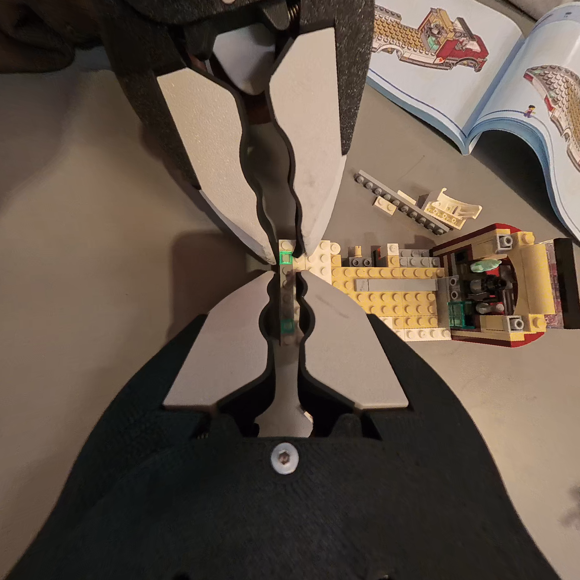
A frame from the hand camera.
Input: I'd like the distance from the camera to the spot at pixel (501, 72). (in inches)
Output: 8.0 in
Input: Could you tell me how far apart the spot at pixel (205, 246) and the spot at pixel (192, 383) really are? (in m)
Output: 0.114 m
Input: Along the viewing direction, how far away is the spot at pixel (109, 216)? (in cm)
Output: 15.7 cm
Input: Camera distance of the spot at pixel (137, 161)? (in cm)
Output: 16.3 cm
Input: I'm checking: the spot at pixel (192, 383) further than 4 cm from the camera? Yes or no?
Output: Yes
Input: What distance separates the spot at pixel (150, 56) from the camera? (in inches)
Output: 3.4 in
